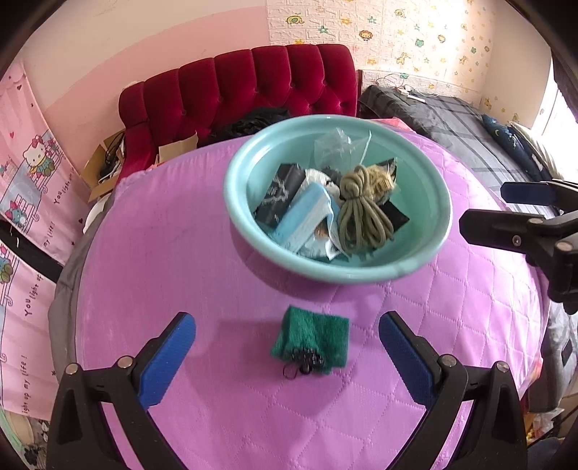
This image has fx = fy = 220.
width across the black printed packet at (289, 175) (cm) = 3.0
the purple quilted cover at (167, 252)–the dark green cloth at (324, 333) distance (cm) = 24.3
